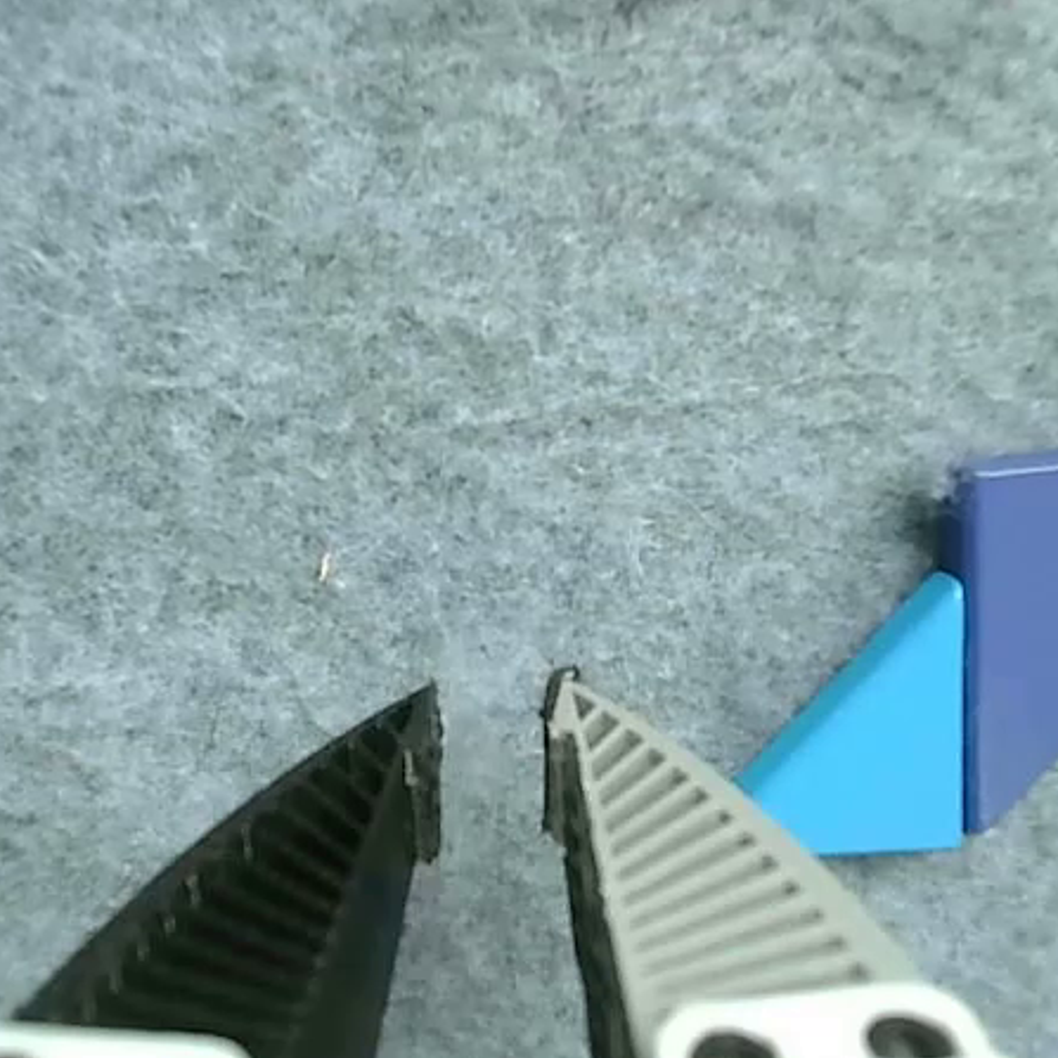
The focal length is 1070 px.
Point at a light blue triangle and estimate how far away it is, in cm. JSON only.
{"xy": [862, 777], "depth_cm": 13.2}
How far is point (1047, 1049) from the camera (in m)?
0.147
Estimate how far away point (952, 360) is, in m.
0.131
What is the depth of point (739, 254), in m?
0.129
